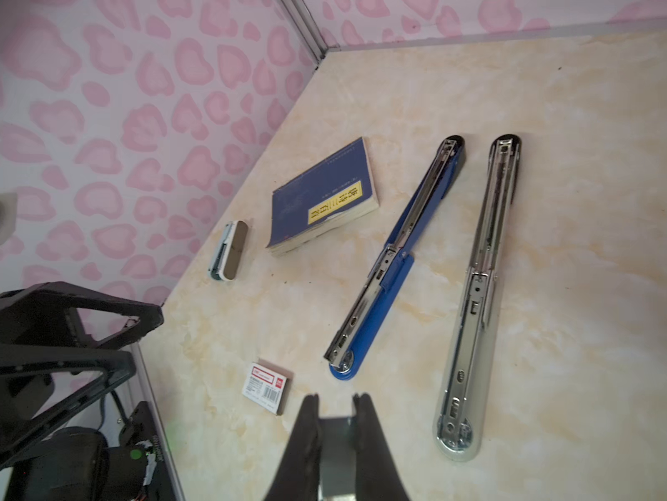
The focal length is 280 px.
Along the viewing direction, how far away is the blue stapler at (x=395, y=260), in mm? about 306mm
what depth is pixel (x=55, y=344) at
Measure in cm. about 20.3cm
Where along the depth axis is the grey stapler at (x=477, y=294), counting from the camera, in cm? about 24.7cm
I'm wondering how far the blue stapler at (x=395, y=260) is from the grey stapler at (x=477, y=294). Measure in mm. about 88mm
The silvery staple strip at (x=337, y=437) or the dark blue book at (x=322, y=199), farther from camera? the dark blue book
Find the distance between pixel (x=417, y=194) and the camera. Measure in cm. about 32.1cm
